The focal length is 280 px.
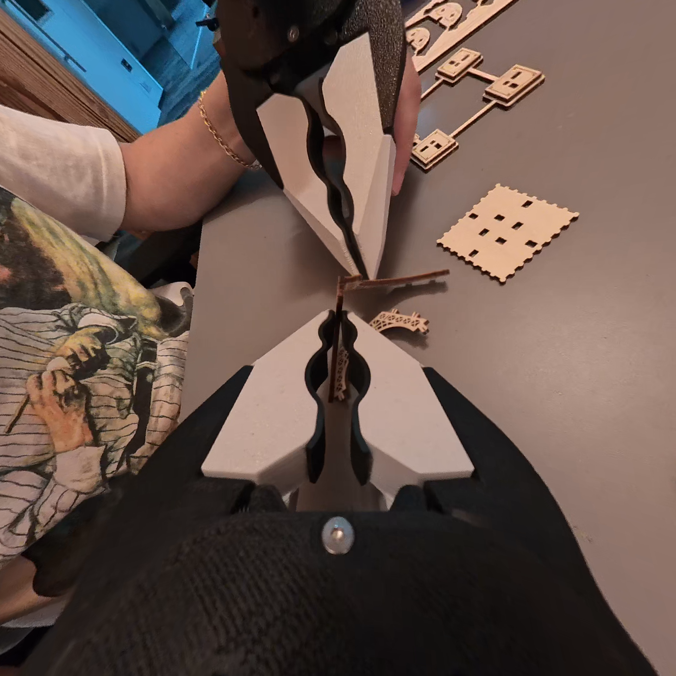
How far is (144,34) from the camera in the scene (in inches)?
148.03

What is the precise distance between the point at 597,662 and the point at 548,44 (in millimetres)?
294

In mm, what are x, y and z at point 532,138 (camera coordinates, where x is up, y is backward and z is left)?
(115, -164, -113)

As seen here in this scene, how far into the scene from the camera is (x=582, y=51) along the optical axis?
0.170 meters

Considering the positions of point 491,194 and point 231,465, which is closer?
point 231,465

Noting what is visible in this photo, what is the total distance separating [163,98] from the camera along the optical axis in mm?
3852

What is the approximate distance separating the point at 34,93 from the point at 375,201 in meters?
0.826

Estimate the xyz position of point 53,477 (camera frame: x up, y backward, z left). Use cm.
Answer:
(-9.9, -20.1, 20.2)

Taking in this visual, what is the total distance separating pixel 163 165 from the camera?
0.949 ft

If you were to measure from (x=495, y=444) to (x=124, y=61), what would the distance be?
17.900 feet

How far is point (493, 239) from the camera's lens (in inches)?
5.89

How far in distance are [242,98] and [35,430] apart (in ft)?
0.863

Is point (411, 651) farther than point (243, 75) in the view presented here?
No

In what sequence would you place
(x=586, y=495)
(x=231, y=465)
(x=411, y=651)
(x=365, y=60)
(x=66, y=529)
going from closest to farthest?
(x=411, y=651) < (x=231, y=465) < (x=586, y=495) < (x=365, y=60) < (x=66, y=529)

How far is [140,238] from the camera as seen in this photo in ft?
2.347

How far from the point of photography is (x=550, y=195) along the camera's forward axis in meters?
0.147

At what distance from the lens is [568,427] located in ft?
0.358
